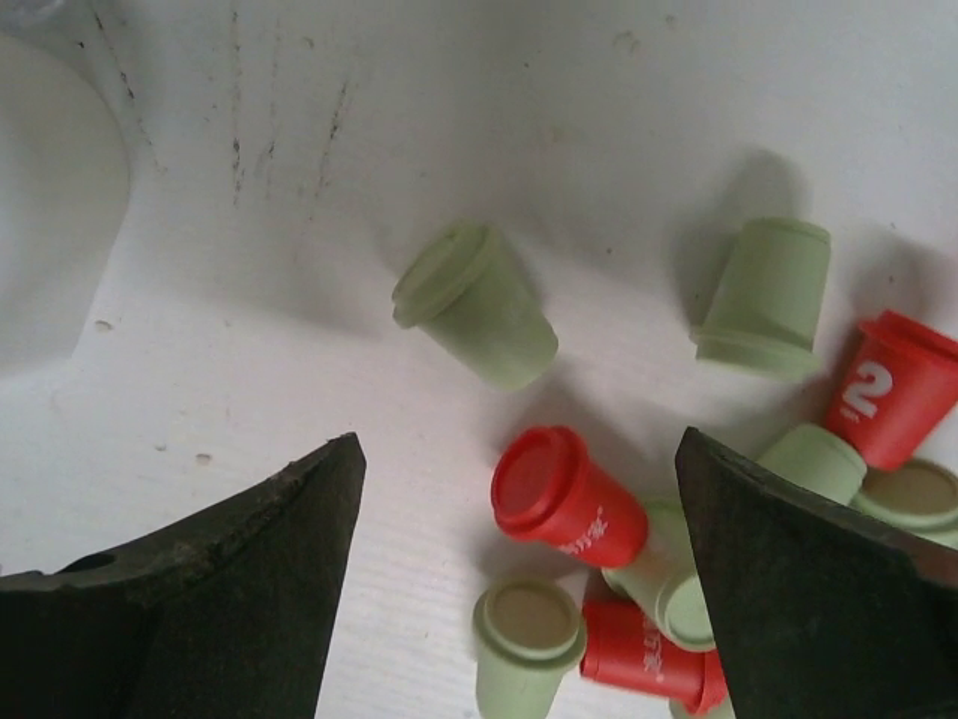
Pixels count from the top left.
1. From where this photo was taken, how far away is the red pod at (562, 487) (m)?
Approx. 0.161 meters
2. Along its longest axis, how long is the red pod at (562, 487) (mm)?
Approx. 49 millimeters
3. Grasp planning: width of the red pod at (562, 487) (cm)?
Approx. 2.8 centimeters
